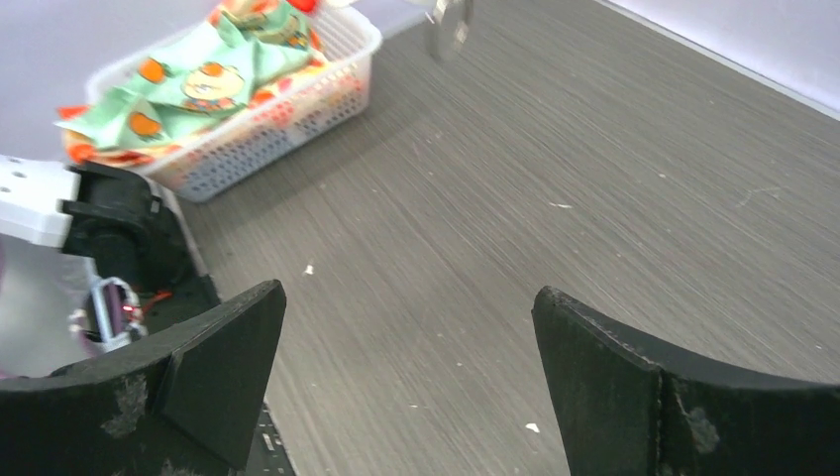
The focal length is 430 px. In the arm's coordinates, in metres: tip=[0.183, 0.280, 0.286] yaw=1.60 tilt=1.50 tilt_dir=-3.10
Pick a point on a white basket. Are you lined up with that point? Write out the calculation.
White basket: at (199, 171)
Going straight down, the gripper lands at: (450, 446)
Offset right in the picture ≈ -0.277 m
Offset up in the picture ≈ 0.291 m
Picture right, in the arm's axes = (cos(yaw), sin(yaw)) = (cos(1.60), sin(1.60)) = (-0.029, 1.000)
Picture up, in the arm's axes = (-sin(yaw), cos(yaw)) = (-1.000, -0.029)
Move = offset right · picture right + offset up · picture up = -0.277 · (-0.029, 1.000) + 0.291 · (-1.000, -0.029) = (-0.283, -0.285) m
Goal = tip + move = (0.183, 0.280) + (-0.283, -0.285) = (-0.100, -0.005) m
Length of the move = √((-0.283)² + (-0.285)²) = 0.402 m
Lined up (within 0.02 m)? 0.402 ≥ 0.02, so no
